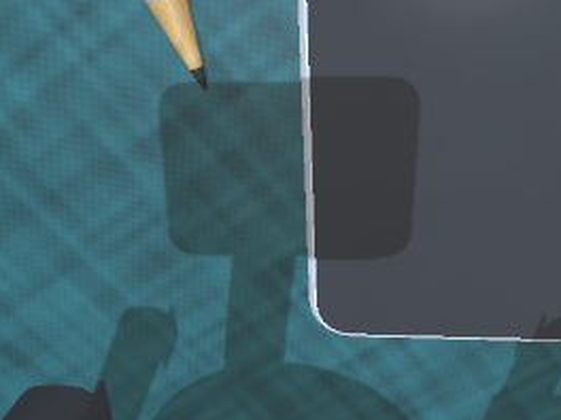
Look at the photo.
Q: How far away from the viewer does the point at (460, 351) sit (cm)? A rough figure will do. Number only.
A: 18
Q: Find the distance between the point at (15, 245) and the camera. Give it in cm. A rough figure will do. Number only.
A: 19
Q: Which lies at the greater depth: the phone at pixel (479, 41) or the point at (137, 35)?
A: point at (137, 35)
Q: Could you tell me how far apart the point at (324, 117) and the phone at pixel (479, 41) really are (cm)? A rough figure will do. Number only.
A: 4
Q: Between the point at (460, 351) and the point at (137, 35), how far is it (cm)? A rough figure will do. Number only.
A: 12
Q: I'd like to know the distance between the point at (530, 395) and the point at (166, 68). Give it in cm. A rough figure will do. Number only.
A: 13
Q: Along the viewing direction, how far away is the point at (166, 68) (cm)? A rough figure will do. Number only.
A: 16
